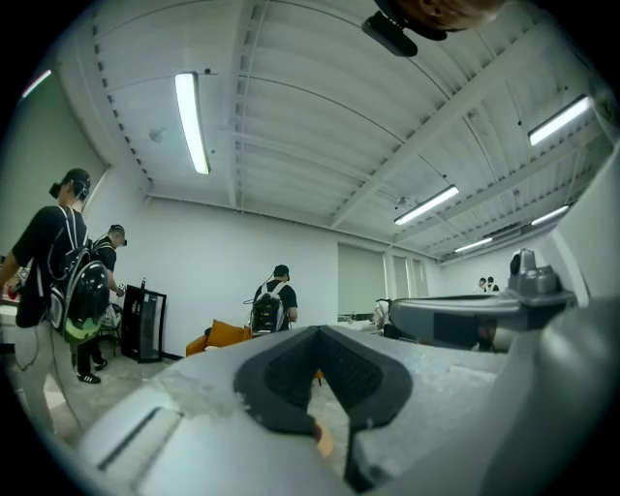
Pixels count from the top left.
[request] How far back from the lens is the spot at (343,224) in feet?
[reply] 9.8 feet
[request] Which one is less deep in the scene, the spot at (326,180) or the spot at (395,283)?
[reply] The spot at (326,180)
[request] Estimate the distance between the camera and the spot at (421,135). Give it in feet.
[reply] 3.5 feet
[request] Tell me if the spot at (340,169) is nearer to the camera than 10 feet. (Y/N)
[reply] Y
[request] distance from camera to the spot at (201,321) in feet?
[reply] 5.7 feet
[request] Estimate the distance between the camera and the spot at (327,184). Give it in feet.
[reply] 6.7 feet
[request] What's the spatial distance between the spot at (340,169) and the spot at (326,180) in feet?
[reply] 1.0 feet
[request] Kindly provide the distance between the spot at (395,283) and the spot at (201,321). Give it in feet.
[reply] 13.2 feet
